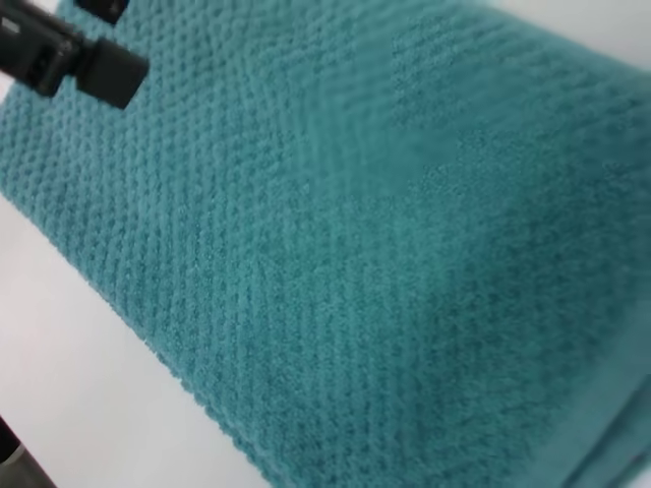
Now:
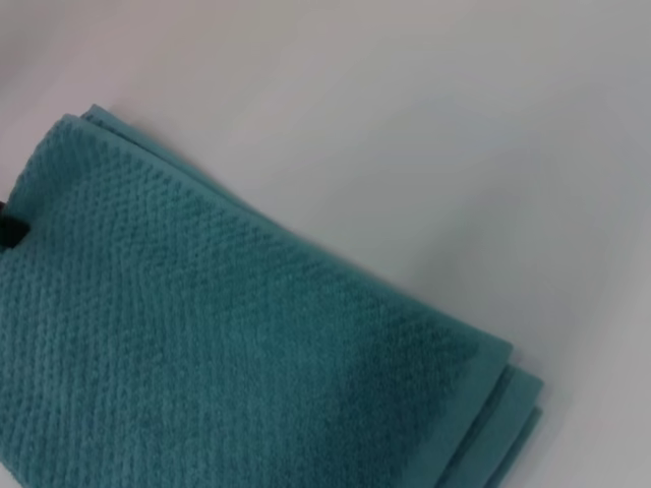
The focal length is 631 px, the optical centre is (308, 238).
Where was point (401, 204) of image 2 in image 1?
out of view
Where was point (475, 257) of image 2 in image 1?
out of view
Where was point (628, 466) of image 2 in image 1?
out of view
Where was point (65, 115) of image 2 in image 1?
out of view
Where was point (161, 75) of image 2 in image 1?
out of view
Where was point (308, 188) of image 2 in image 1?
out of view
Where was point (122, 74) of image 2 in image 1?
out of view
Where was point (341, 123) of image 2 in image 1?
out of view
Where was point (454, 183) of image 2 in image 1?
out of view
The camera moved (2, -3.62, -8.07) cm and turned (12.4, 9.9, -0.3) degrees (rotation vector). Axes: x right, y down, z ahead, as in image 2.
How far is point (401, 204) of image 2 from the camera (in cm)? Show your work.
Match in image 1: out of view, so can't triangulate
Depth by eye ≈ 33.2 cm
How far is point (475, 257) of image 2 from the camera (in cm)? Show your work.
Match in image 1: out of view, so can't triangulate
Depth by eye ≈ 32.1 cm
